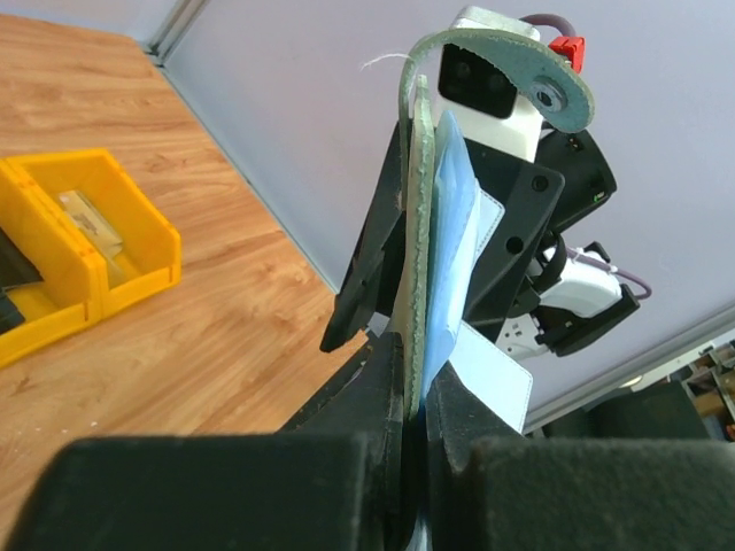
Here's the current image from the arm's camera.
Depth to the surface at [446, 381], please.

Around 10.2 cm.

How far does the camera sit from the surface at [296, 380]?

Close to 75.1 cm.

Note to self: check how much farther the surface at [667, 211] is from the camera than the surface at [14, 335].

27.2 cm.

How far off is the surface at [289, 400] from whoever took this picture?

I'd say 71.9 cm.

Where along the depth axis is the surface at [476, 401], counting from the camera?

Maybe 9.2 cm.

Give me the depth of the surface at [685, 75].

Maybe 68.6 cm.

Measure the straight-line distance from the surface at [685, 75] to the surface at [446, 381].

Estimated: 80.6 cm.

